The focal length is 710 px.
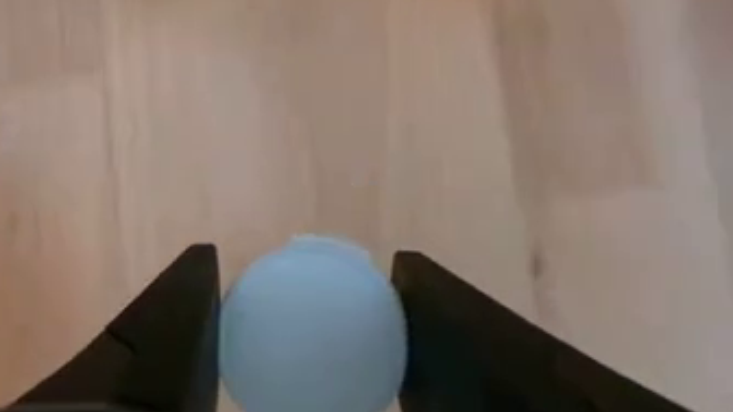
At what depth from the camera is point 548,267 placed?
0.18 m

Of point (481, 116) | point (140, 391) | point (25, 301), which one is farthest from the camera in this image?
point (481, 116)

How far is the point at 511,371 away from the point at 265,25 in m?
0.12

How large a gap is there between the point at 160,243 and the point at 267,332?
0.08 metres

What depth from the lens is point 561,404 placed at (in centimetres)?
6.8

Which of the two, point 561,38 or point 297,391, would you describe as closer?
point 297,391

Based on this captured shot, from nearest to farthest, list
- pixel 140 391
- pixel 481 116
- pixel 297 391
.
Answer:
pixel 140 391, pixel 297 391, pixel 481 116

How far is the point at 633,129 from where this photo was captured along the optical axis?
183 millimetres

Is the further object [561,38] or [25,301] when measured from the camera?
[561,38]

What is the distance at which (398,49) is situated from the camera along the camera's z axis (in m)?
0.18

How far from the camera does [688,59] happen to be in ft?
0.61

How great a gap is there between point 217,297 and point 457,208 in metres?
0.09

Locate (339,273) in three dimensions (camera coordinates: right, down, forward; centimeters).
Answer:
(-0.4, 0.9, 9.5)

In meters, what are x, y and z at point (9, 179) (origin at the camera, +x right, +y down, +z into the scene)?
(-0.086, -0.006, 0.159)

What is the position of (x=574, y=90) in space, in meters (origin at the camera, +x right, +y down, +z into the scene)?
(0.050, -0.029, 0.182)

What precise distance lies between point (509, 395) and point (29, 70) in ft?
0.46

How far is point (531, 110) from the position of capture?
0.18 m

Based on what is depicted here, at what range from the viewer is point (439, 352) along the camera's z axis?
0.09 metres

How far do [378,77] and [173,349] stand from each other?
11.6 centimetres

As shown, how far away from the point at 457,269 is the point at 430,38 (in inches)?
2.24

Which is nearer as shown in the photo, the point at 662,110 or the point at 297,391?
the point at 297,391

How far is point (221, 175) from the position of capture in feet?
0.55

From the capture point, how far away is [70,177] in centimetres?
16.1
